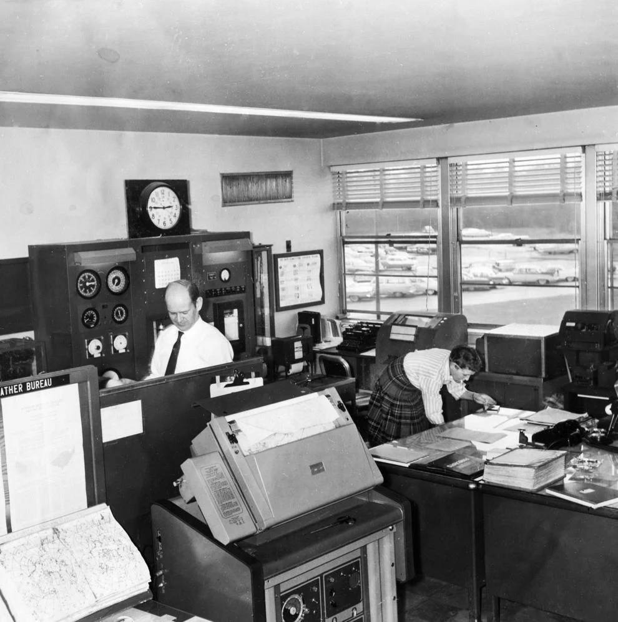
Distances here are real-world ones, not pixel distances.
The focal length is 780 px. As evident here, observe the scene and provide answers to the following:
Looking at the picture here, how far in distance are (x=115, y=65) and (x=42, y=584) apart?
2116mm

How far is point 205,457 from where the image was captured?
2656 mm

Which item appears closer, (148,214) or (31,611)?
(31,611)

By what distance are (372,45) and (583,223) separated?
3.71 metres

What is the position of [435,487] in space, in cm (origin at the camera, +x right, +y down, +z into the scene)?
(61, 85, 379)

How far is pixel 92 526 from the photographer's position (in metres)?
2.38

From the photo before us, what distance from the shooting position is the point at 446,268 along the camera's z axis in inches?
282

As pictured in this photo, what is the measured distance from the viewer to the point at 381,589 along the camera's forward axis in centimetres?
299

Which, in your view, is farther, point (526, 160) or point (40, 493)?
point (526, 160)

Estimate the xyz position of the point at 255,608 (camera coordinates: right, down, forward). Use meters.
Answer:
(-0.17, 0.96, 2.53)

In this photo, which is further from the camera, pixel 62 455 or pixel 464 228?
pixel 464 228

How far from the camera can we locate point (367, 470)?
296 centimetres

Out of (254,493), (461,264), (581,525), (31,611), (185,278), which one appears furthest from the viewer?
(461,264)

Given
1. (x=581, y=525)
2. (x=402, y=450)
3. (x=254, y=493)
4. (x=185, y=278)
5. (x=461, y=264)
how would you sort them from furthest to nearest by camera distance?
(x=461, y=264) → (x=185, y=278) → (x=402, y=450) → (x=581, y=525) → (x=254, y=493)

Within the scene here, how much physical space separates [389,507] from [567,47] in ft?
6.70

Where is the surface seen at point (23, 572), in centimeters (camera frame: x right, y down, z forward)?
(-79, 73, 218)

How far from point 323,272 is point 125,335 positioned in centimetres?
276

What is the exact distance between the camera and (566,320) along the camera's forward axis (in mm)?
5523

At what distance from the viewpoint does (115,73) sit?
11.4 feet

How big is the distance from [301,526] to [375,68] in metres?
2.09

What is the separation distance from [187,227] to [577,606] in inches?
163

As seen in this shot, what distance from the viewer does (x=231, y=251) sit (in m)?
6.37

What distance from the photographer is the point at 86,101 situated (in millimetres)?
4285
